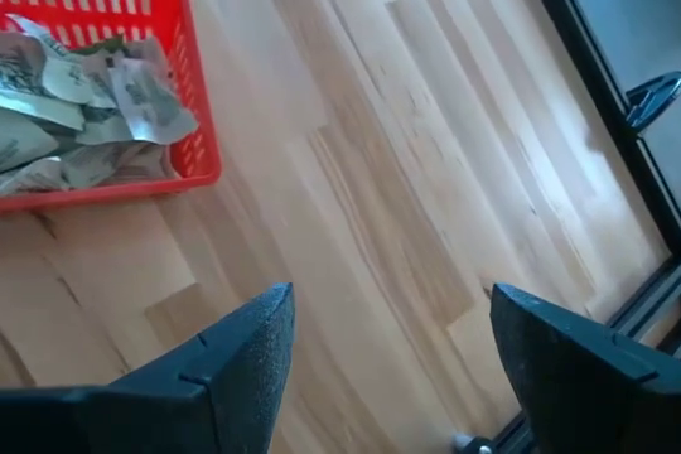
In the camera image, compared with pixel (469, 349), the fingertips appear higher.
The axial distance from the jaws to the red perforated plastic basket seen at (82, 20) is 0.148 m.
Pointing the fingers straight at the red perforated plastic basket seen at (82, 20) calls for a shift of 0.161 m left and 0.084 m up.
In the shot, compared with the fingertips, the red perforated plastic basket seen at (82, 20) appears higher.
